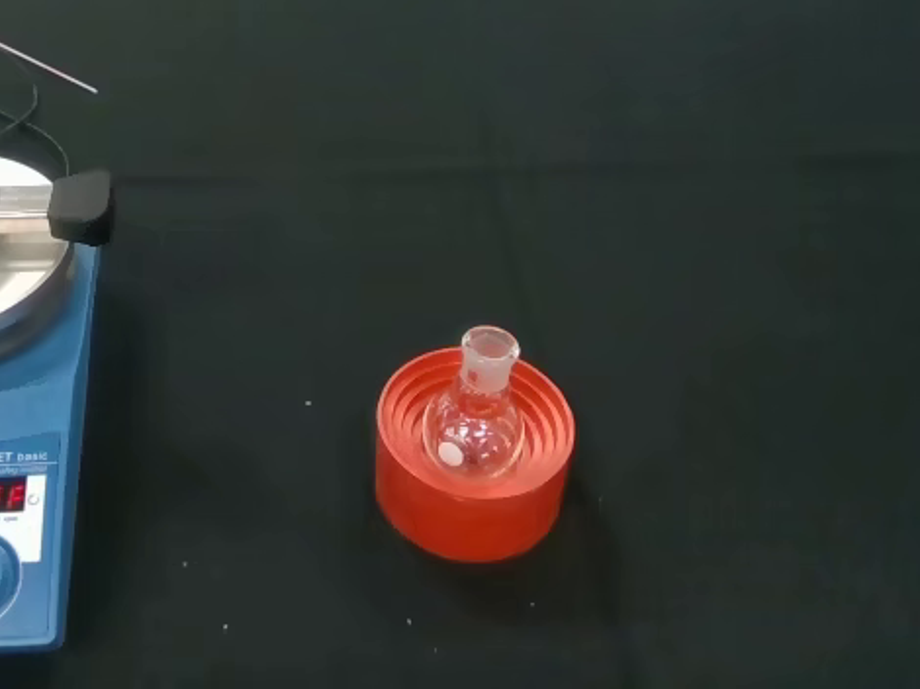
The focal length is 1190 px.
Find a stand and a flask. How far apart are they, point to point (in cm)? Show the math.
Stand: at (470, 519), depth ≈ 55.5 cm
Flask: at (476, 419), depth ≈ 56.7 cm
Offset in the image plane ≈ 4.4 cm
Depth offset = 56.7 - 55.5 = 1.2 cm
Total distance = √(offset in the image plane² + depth offset²) = √(4.4² + 1.2²) = 4.6 cm
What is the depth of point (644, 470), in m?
0.62
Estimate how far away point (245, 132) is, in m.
0.84
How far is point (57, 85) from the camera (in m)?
0.89
